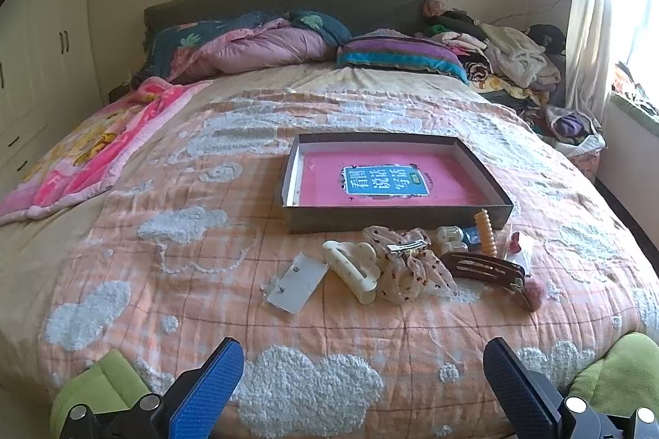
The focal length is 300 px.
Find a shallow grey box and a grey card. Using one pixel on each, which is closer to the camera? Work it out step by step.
Shallow grey box: pixel (395, 217), depth ≈ 35.1 cm
Grey card: pixel (295, 282), depth ≈ 29.8 cm
Depths: 29.8 < 35.1
Closer to the camera: grey card
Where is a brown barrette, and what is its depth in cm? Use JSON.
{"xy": [486, 270], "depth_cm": 32.0}
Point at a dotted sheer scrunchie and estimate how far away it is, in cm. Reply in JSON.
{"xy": [410, 267], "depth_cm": 28.9}
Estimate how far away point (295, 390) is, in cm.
24.2
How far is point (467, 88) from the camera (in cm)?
103.6
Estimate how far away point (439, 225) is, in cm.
37.0
